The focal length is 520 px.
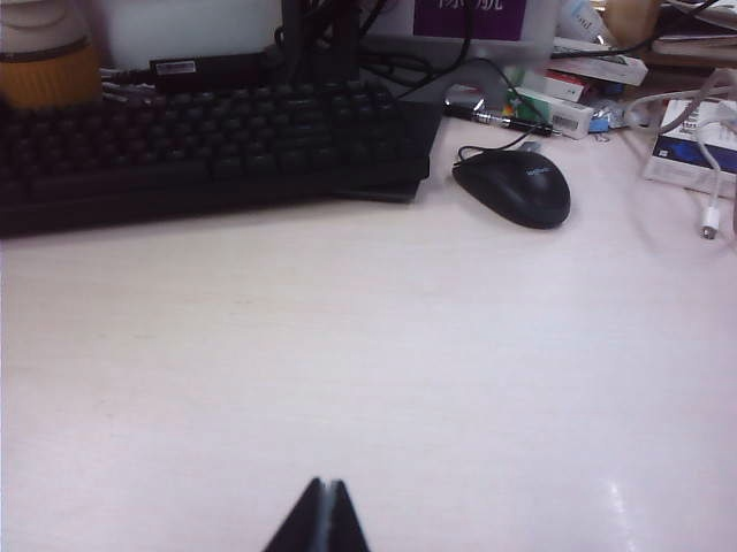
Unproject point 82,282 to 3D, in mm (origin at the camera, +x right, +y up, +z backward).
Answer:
(-187, -3, -332)

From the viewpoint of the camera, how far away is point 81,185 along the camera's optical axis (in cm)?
36.1

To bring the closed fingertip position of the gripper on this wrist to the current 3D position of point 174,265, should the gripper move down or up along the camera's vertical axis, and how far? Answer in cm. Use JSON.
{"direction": "up", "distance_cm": 4.6}

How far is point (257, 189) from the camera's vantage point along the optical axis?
1.260ft

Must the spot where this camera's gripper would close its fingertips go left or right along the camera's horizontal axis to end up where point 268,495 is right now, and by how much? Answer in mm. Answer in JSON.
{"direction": "left", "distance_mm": 37}

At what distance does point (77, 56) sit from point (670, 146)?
51.3cm

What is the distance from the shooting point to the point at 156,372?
274 mm

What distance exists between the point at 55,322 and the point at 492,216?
0.993 feet

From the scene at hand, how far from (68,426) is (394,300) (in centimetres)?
18.2

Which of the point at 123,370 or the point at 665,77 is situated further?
the point at 665,77

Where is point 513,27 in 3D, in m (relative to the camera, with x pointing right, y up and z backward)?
(0.137, 0.256, -0.535)

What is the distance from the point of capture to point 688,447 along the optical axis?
243mm

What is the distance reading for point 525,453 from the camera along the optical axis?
0.24 metres

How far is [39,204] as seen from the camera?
356mm

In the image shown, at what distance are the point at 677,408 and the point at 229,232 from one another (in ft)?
0.98

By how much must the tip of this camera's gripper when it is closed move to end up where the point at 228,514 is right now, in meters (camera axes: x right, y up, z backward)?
(-0.052, -0.059, -0.119)

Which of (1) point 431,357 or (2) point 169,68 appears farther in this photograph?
(2) point 169,68

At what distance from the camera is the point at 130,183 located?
1.204 ft

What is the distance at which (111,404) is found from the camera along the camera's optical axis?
25.8 centimetres

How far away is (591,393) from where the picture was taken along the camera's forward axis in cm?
26.8

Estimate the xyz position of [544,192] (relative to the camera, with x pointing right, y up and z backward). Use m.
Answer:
(0.122, 0.062, -0.385)

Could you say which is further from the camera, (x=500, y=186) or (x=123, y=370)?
(x=500, y=186)

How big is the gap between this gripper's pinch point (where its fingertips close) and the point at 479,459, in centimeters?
15.9

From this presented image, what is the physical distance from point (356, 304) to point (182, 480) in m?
0.14

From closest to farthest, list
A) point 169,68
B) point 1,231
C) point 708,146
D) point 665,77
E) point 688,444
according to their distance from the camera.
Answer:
point 688,444
point 1,231
point 708,146
point 169,68
point 665,77

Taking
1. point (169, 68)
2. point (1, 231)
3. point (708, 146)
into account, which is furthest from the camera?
point (169, 68)

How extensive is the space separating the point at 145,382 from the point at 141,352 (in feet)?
0.08
